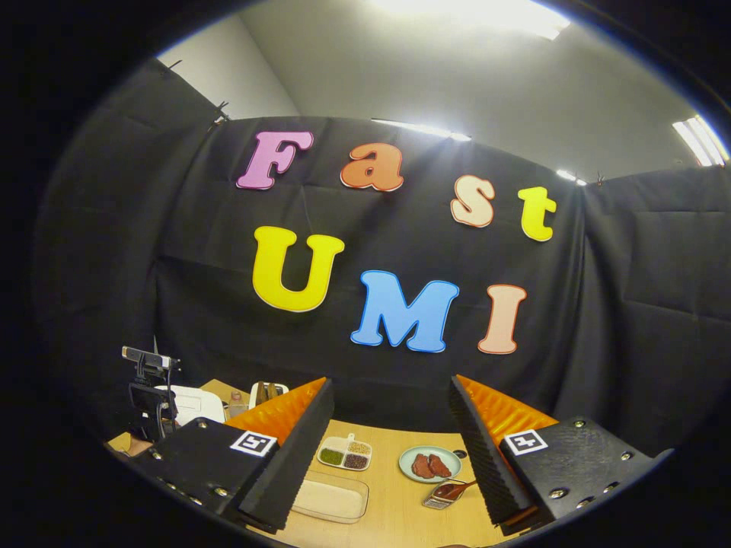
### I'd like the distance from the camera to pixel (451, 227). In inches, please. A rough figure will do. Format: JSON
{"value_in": 32}

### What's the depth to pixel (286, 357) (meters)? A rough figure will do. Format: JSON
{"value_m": 0.79}

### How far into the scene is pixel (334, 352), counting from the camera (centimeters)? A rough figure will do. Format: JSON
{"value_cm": 79}

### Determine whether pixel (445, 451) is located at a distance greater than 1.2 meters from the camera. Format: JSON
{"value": false}

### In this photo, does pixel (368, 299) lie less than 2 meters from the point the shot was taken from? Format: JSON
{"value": true}

